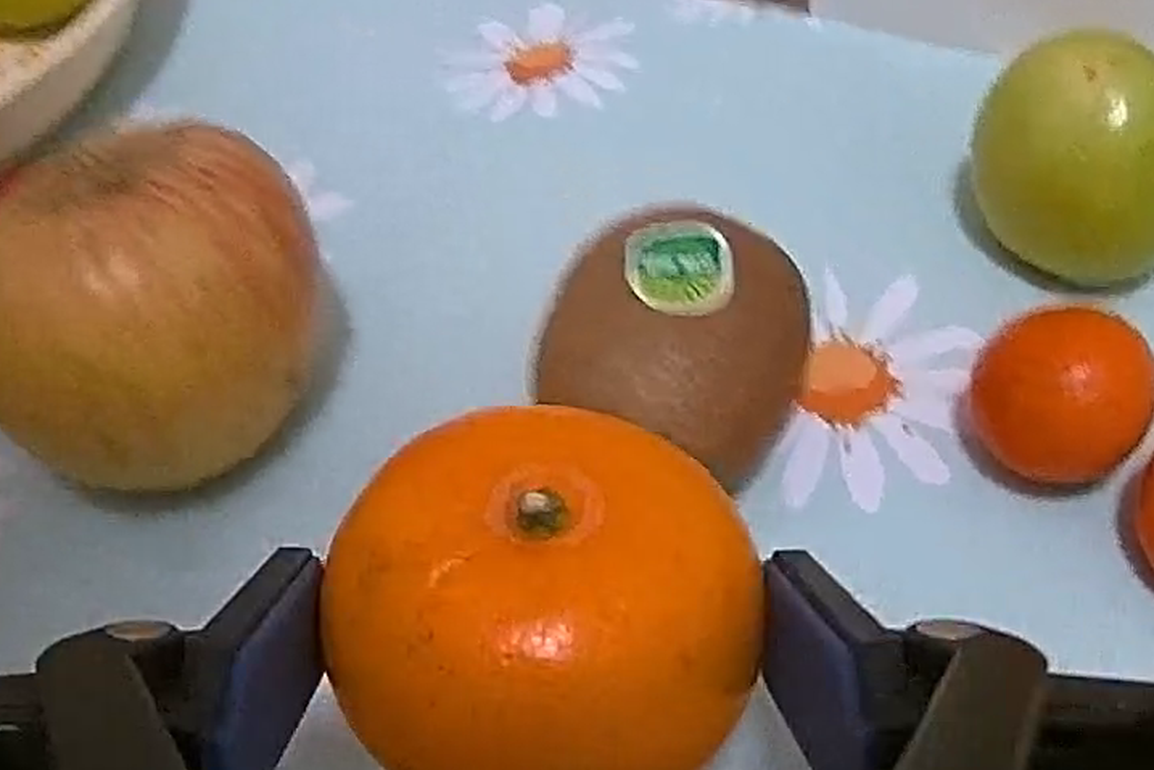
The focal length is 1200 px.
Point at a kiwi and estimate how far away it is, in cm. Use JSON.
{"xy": [681, 319], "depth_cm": 20.6}
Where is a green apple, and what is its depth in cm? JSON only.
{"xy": [1083, 137], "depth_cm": 22.6}
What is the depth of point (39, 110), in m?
0.298
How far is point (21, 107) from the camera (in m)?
0.291
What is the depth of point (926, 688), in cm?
9.7
